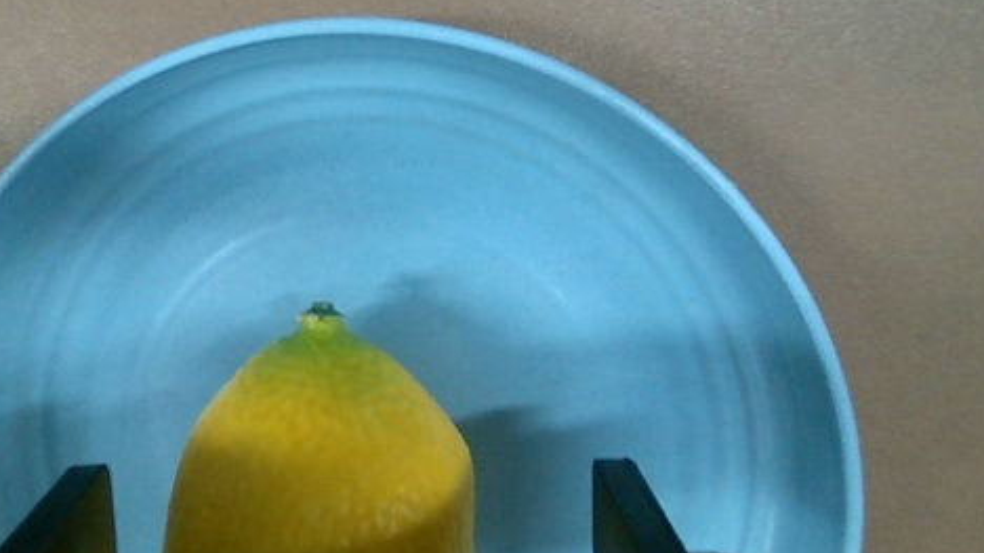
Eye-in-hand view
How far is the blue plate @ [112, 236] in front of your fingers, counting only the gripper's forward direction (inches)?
For the fingertips to be even with the blue plate @ [112, 236], the arm must advance 1.0 in.
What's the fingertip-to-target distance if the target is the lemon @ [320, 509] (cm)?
Distance from the claw tips to the lemon @ [320, 509] is estimated at 3.3 cm.
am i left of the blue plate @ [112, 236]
No
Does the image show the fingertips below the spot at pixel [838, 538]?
No.
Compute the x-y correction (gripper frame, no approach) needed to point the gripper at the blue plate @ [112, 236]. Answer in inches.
The in-plane displacement from the gripper axis to the blue plate @ [112, 236] amounts to 2.2 in left and 1.7 in up.
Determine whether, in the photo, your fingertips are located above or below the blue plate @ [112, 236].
The fingertips appear below the blue plate @ [112, 236] in the photo.
